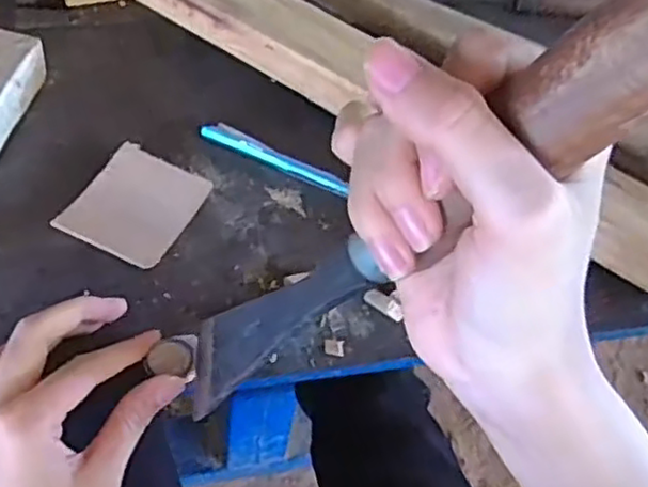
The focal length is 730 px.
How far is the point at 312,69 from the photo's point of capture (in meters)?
0.455

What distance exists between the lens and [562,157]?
0.642 ft

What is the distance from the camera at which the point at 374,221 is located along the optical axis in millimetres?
226

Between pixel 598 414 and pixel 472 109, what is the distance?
10.9 cm

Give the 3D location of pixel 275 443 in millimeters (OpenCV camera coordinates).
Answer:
(-67, 276, 988)

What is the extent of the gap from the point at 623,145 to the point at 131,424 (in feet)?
1.105

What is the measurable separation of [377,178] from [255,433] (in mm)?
785

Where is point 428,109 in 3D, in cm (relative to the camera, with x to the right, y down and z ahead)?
(2.6, -3.3, 19.2)

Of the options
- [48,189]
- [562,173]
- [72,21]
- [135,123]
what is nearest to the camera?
[562,173]

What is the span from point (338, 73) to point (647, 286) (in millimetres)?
215

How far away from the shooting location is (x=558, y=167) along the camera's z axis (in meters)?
0.198

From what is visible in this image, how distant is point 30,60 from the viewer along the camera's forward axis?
44.3 cm

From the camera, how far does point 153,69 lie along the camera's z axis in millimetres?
493

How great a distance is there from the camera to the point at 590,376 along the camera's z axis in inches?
9.13

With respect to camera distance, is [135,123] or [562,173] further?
[135,123]

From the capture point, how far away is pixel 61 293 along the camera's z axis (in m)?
0.374

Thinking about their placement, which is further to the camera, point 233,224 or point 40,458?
point 233,224

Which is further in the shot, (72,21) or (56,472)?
(72,21)

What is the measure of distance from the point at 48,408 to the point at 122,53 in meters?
0.287

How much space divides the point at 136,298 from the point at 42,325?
0.200 ft

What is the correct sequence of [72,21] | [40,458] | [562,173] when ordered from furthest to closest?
[72,21]
[40,458]
[562,173]

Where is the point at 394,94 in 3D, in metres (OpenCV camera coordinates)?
(0.018, -0.039, 0.200)

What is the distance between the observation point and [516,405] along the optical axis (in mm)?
228
